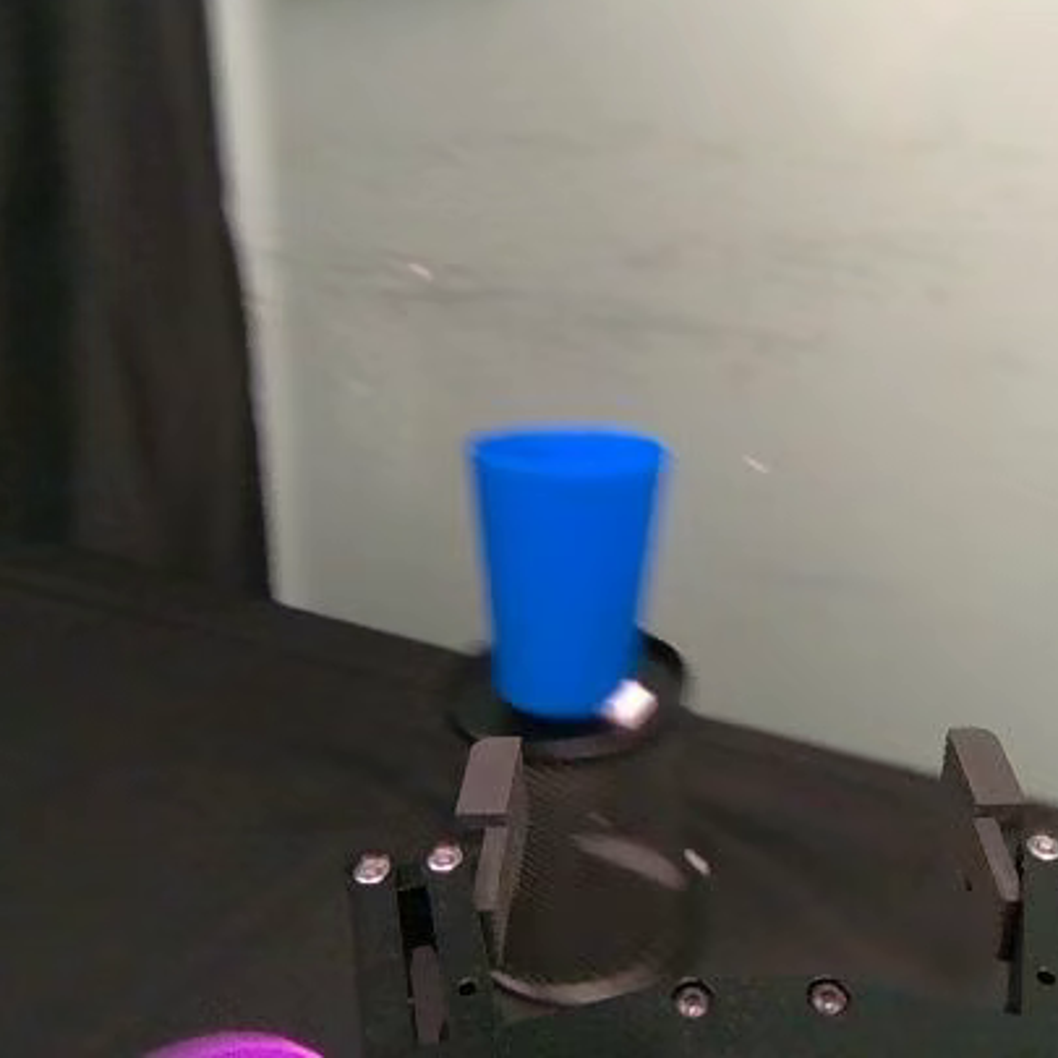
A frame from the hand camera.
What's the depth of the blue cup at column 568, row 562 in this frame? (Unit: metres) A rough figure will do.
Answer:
It's about 0.29 m away.
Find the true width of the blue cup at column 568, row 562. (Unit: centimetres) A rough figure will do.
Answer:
Around 5 cm, I'd say.
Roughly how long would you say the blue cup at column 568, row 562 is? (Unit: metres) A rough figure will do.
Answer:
I make the blue cup at column 568, row 562 about 0.09 m.
